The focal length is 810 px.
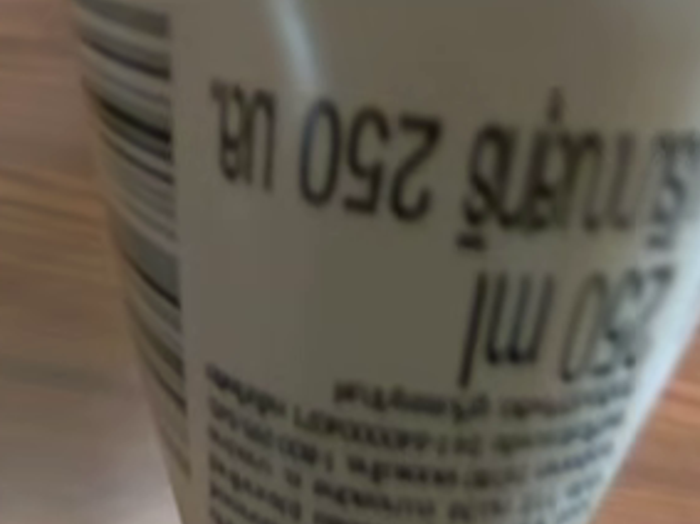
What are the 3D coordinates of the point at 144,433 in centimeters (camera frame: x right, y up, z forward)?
(-8.4, -7.1, 32.4)

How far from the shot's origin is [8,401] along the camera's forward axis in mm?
314

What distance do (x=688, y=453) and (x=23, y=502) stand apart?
0.950ft

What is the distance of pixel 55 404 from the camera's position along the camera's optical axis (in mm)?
317

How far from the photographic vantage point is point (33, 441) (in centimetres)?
31.8

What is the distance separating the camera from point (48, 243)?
30.6cm

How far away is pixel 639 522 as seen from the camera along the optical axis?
36.4 cm

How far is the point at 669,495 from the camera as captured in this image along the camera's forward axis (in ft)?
1.192

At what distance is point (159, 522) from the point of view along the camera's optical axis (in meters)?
0.331

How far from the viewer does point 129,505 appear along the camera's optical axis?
0.328m

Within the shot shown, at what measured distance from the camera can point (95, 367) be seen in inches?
12.46

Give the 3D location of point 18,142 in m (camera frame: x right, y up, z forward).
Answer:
(-0.124, 0.045, 0.298)

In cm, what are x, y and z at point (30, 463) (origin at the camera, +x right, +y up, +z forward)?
(-13.0, -8.2, 32.0)
